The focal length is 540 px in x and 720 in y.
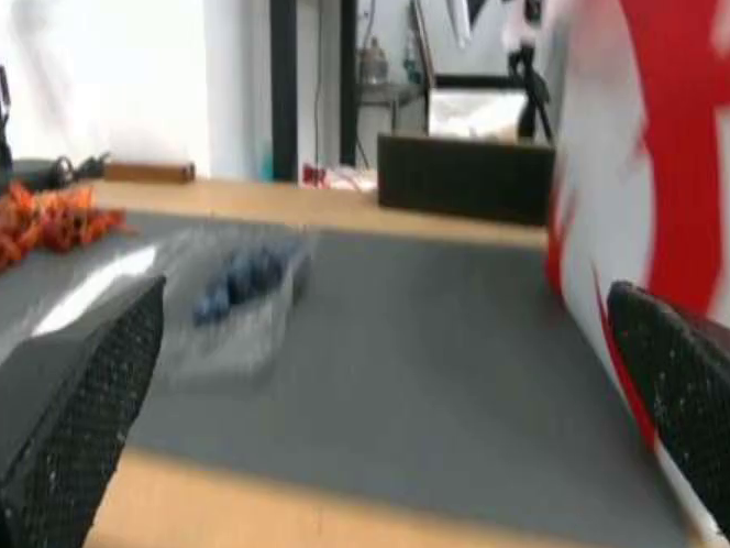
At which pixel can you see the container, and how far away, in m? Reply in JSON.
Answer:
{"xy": [238, 295], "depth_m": 0.426}

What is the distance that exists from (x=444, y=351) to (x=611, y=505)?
5.62 inches

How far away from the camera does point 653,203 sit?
266 millimetres

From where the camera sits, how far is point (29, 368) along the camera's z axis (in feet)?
0.265

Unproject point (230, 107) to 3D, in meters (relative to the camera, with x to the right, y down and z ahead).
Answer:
(-0.248, -0.229, 0.967)

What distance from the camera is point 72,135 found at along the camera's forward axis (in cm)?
93.9

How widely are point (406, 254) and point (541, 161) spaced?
0.207m

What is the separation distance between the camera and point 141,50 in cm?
87.1

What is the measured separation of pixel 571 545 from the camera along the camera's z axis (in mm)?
227

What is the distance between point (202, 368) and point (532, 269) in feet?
1.093

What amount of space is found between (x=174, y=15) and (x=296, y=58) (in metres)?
0.236

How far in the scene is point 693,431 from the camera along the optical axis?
0.095m

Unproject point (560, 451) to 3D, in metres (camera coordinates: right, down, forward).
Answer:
(0.101, 0.069, 0.281)

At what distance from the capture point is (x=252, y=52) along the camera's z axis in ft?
3.387

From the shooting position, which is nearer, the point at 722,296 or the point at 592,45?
the point at 722,296

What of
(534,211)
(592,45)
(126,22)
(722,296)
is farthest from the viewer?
(126,22)

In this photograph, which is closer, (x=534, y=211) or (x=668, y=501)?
(x=668, y=501)

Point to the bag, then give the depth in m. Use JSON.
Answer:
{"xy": [711, 92], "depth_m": 0.222}

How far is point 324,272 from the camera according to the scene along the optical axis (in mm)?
508
